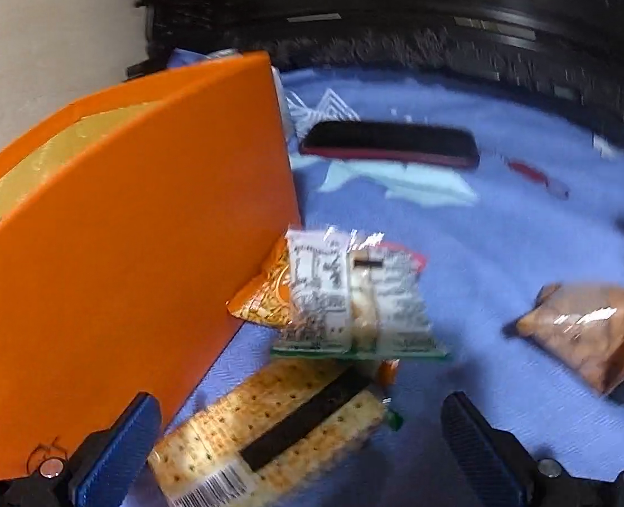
The orange box at 82,279 is at a depth of 8.7 centimetres.
The picture puts the cracker pack at 269,448 at a depth of 10.7 centimetres.
The picture puts the spot at 441,79 at a depth of 36.6 centimetres.
Relative to the camera, the spot at 20,259 sits at a depth of 6.7 centimetres.
Measured from the camera, the spot at 494,398 is 12.6 centimetres away.
Of the spot at 473,283 and the spot at 292,305, the one nearer the lens is the spot at 292,305.
The range from the camera to the spot at 339,327 is 12.8 centimetres.
From where the picture was taken, the spot at 406,457 is about 11.5 centimetres away.
